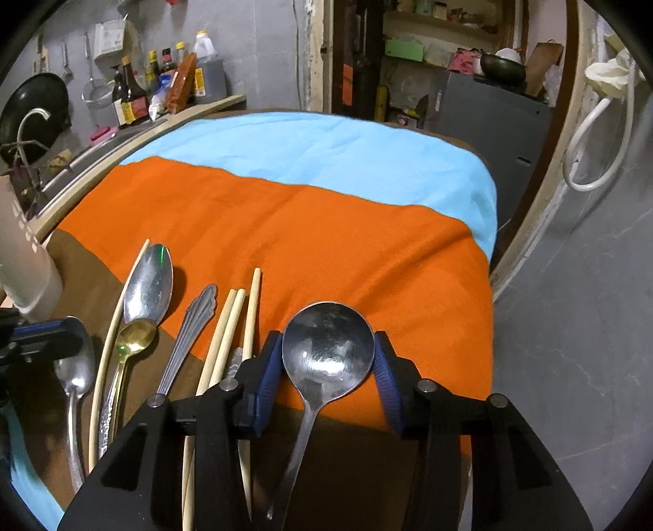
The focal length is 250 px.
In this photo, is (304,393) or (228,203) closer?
(304,393)

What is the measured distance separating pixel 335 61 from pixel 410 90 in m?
1.20

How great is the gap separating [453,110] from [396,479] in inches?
40.46

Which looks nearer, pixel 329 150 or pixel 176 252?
pixel 176 252

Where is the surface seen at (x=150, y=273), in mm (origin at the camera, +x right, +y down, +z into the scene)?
(-102, 0, 123)

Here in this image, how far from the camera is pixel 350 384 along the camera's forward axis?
0.332 ft

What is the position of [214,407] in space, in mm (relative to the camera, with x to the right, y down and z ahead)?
(-34, 42, 65)

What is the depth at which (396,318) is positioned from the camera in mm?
130

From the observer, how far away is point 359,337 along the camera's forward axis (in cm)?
10.9

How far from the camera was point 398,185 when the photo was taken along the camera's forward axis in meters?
0.20

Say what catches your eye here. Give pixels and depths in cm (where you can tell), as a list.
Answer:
- gold spoon (137, 335): 11.0 cm
- round soup spoon (329, 353): 10.6 cm
- small steel spoon (74, 374)
- striped cloth (327, 229): 17.2 cm

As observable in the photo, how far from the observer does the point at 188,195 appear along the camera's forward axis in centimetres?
20.5

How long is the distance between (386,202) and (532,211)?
70.7 centimetres

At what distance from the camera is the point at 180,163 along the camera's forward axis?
0.800 ft

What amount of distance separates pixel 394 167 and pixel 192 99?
0.71 meters

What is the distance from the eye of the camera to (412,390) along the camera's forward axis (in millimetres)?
77

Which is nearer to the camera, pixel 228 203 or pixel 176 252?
pixel 176 252

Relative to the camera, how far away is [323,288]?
14.1 cm
